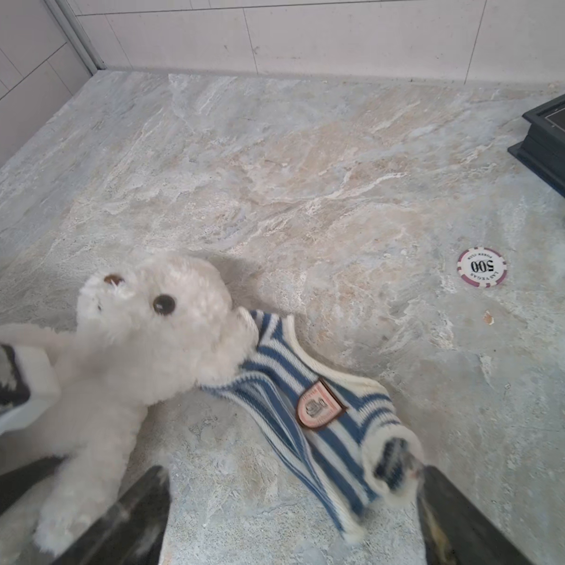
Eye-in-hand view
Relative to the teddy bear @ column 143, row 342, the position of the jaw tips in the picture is lower.
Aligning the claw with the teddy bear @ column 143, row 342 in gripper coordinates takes 105 millimeters left and 45 millimeters down.
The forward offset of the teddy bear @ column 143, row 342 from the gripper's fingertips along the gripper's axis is 142 millimeters.
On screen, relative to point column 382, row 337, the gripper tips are lower.
